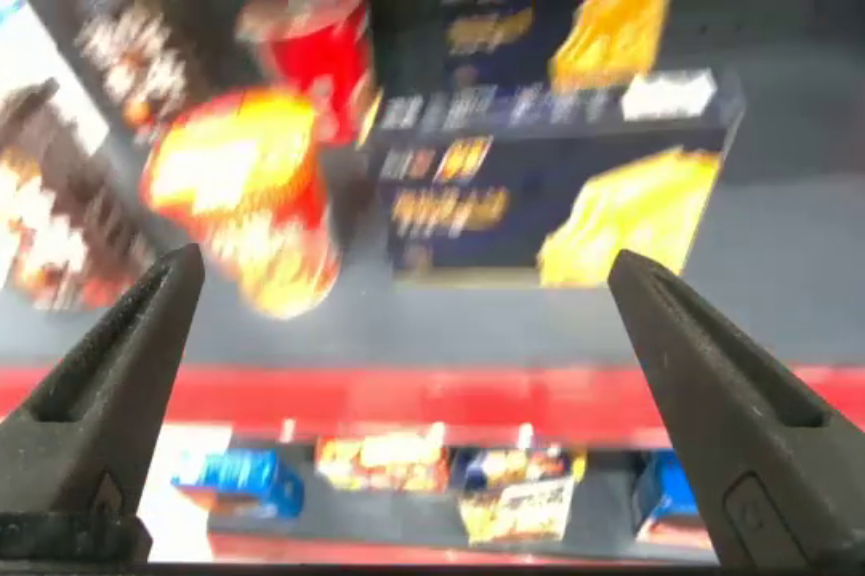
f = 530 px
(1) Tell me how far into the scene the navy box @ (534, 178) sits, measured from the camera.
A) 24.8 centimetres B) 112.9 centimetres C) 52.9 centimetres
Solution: A) 24.8 centimetres
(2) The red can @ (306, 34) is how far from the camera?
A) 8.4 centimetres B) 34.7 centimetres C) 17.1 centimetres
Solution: B) 34.7 centimetres
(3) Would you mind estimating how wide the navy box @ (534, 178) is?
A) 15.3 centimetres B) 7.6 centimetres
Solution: A) 15.3 centimetres
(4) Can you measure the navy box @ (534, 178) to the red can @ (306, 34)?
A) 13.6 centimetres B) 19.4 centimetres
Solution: B) 19.4 centimetres
